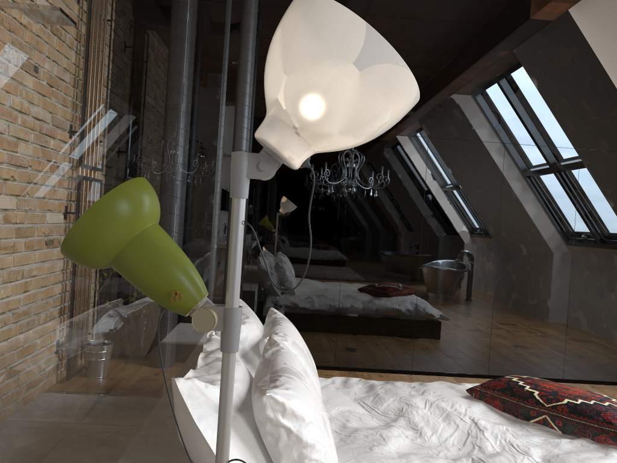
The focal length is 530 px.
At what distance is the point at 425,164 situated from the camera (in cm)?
451

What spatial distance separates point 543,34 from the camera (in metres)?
4.54

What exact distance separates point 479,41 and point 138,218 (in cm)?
435

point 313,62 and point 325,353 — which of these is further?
point 325,353

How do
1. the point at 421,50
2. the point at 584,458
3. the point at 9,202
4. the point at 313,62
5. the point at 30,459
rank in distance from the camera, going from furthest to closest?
the point at 421,50, the point at 584,458, the point at 30,459, the point at 9,202, the point at 313,62

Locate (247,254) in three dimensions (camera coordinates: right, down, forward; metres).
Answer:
(-0.50, 0.19, 4.46)

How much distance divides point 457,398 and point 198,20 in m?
2.12

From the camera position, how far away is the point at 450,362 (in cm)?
456

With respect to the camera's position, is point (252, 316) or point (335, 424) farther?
point (252, 316)

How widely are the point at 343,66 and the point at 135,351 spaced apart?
1.24 metres

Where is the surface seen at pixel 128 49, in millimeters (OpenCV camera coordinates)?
(-467, -473, 1388)

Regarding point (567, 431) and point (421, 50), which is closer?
point (567, 431)

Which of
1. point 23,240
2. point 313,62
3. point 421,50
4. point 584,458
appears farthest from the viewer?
point 421,50

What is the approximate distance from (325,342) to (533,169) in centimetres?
230

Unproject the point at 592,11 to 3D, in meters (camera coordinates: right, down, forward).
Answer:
(2.29, -1.77, 4.31)

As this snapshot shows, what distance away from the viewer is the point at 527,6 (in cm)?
452

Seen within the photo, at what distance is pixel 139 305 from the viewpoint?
1.67 metres

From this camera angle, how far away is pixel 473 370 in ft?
15.0

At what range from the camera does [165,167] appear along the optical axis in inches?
74.9

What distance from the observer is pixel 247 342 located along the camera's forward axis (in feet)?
7.34

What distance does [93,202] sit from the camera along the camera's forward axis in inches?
47.5

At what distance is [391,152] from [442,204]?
2.03 feet

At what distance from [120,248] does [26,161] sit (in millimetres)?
226
